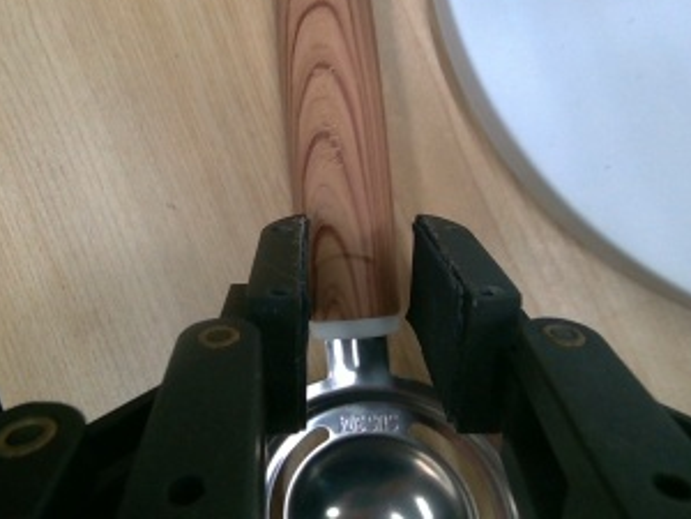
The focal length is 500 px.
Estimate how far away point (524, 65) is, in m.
0.111
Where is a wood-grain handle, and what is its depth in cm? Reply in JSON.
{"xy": [325, 21], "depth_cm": 11.2}
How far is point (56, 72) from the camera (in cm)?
13.1
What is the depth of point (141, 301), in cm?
12.9
